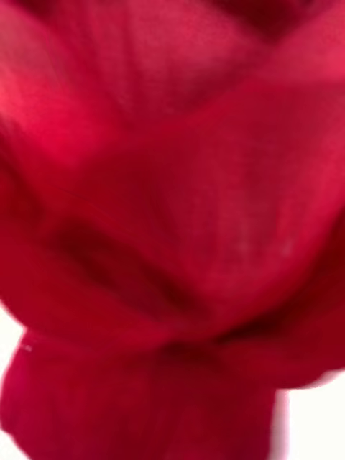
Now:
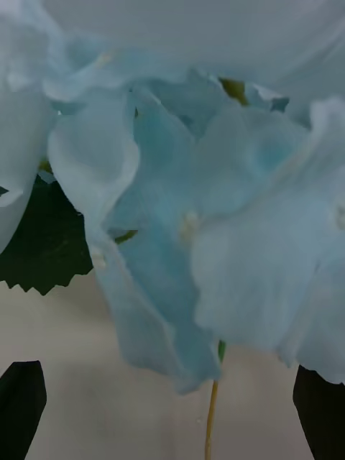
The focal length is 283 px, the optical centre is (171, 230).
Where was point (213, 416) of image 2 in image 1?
out of view
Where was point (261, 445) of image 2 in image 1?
out of view
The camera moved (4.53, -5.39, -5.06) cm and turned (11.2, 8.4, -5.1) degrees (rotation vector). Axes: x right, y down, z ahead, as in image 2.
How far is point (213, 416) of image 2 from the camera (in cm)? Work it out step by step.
Same point in image 1: out of view, so can't triangulate
Depth ≈ 15.4 cm
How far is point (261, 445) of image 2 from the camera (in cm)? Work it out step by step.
Same point in image 1: out of view, so can't triangulate
Depth ≈ 15.9 cm
